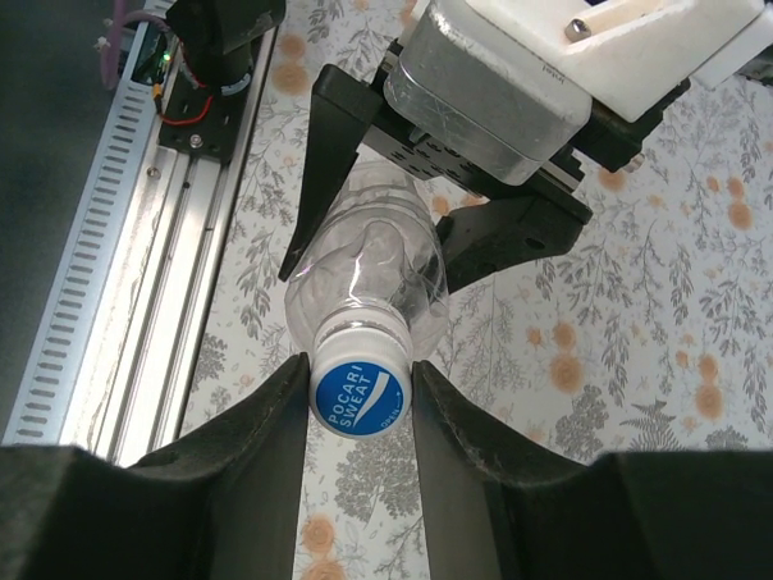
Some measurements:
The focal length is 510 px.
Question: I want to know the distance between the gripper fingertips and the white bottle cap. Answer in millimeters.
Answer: 13 mm.

